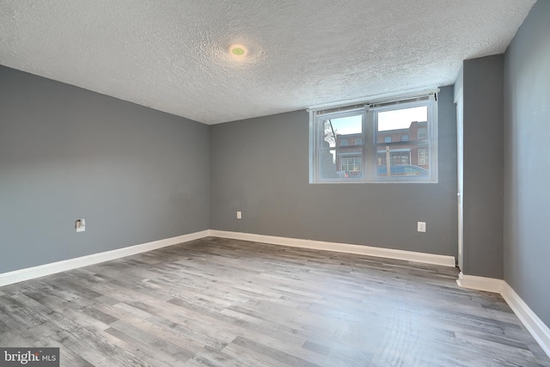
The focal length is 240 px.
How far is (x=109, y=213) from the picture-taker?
3.28 metres

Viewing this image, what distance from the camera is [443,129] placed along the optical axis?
3.02 metres

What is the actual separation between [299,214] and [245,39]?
268cm

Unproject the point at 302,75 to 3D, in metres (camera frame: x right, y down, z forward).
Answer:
(0.31, -1.19, 2.67)

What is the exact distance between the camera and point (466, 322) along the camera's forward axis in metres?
1.73

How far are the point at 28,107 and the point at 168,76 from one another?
4.92 feet

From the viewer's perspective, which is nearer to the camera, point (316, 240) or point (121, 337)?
point (121, 337)

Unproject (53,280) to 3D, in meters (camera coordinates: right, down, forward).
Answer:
(-2.30, 1.01, 2.52)

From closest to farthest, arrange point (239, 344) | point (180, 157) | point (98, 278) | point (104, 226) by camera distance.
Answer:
point (239, 344)
point (98, 278)
point (104, 226)
point (180, 157)

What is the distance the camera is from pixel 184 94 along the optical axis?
3.23 metres

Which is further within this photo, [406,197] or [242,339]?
[406,197]

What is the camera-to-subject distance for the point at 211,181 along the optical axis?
15.9 feet

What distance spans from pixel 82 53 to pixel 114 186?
1740 millimetres

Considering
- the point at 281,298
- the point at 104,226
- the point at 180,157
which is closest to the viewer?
the point at 281,298

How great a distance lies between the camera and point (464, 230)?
2340 mm

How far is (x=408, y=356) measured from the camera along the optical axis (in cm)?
140

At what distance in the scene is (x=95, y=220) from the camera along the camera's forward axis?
3.13m

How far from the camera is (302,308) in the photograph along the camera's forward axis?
6.40ft

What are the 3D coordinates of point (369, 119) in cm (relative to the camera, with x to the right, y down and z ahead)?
(136, -92, 350)

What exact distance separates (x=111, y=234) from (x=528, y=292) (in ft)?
14.1

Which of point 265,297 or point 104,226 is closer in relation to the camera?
point 265,297

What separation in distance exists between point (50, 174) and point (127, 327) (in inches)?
85.2

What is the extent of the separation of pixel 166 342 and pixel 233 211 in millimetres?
3107
